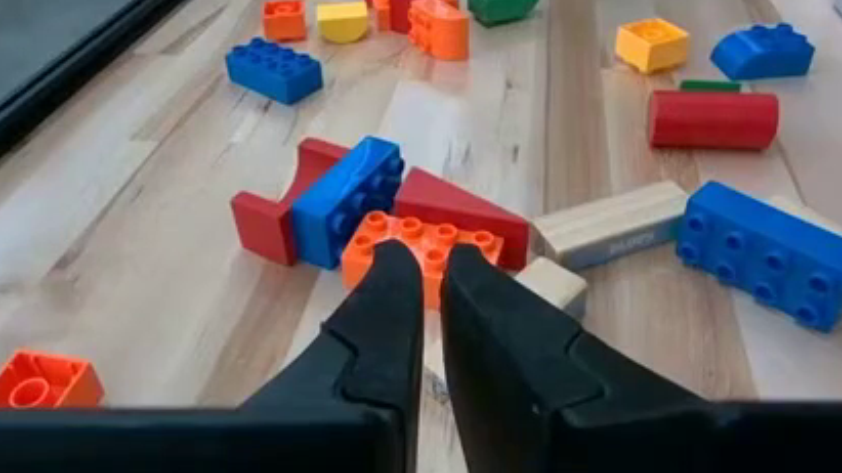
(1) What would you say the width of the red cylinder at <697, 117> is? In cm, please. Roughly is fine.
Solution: It's about 3 cm across.
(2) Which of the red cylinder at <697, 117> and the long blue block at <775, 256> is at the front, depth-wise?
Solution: The long blue block is closest.
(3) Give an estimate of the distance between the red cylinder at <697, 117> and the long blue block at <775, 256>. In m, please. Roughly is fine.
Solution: Estimated: 0.11 m.
